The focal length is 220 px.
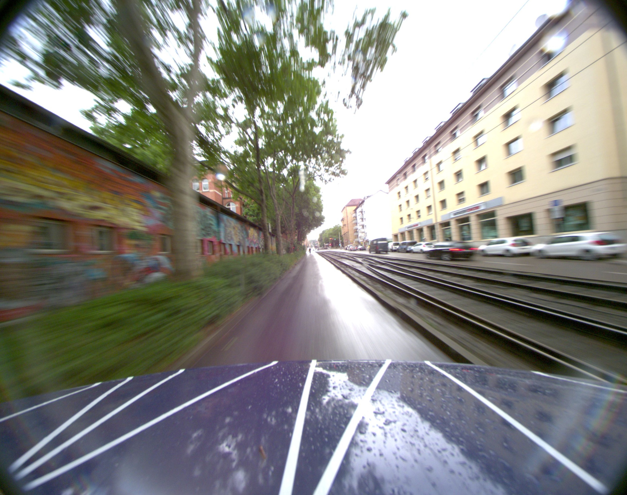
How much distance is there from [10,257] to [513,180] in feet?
103

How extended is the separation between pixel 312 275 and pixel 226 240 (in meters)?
7.77

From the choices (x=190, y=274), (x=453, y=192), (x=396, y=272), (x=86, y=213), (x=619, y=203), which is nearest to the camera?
(x=190, y=274)

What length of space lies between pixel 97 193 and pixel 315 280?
8764 mm

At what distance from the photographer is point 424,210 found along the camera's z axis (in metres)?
37.2

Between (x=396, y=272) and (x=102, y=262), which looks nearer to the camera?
(x=102, y=262)

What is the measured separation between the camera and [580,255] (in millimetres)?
12280

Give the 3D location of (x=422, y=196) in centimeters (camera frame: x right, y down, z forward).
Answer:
(1830, -906, 3737)

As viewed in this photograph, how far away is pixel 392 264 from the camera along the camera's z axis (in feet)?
54.0

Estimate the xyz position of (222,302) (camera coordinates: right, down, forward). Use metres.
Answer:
(-2.02, 1.14, 4.81)

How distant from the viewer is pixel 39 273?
5326 millimetres

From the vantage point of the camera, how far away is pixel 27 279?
16.7 feet

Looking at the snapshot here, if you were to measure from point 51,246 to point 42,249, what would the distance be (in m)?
0.27

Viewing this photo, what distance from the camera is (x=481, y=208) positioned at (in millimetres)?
24703

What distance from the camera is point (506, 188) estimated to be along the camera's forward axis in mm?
21412

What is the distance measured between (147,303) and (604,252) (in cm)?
1943

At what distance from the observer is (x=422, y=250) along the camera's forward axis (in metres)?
29.0

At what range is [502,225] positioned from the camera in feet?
72.7

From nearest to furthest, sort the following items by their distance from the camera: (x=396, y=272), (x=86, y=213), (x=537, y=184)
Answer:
1. (x=86, y=213)
2. (x=396, y=272)
3. (x=537, y=184)

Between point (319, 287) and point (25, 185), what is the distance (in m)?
8.69

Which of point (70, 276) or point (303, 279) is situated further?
point (303, 279)

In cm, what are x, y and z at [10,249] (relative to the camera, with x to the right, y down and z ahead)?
(-669, -1, 485)

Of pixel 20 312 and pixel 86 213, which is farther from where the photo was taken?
pixel 86 213
